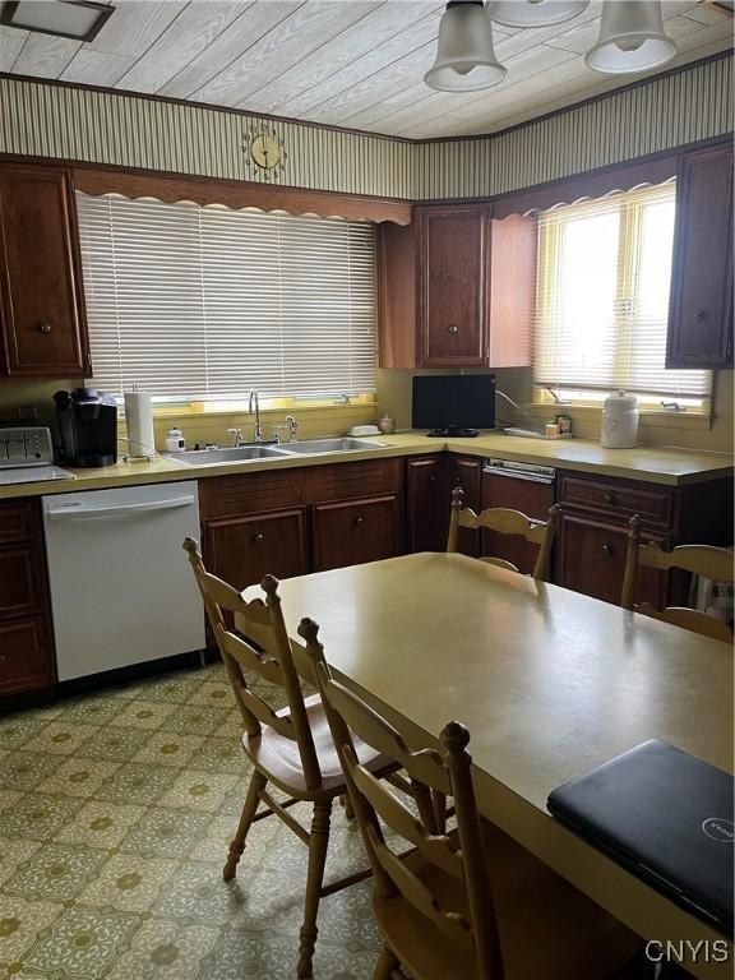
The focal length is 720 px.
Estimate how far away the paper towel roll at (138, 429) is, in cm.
340.4
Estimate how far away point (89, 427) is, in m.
3.178
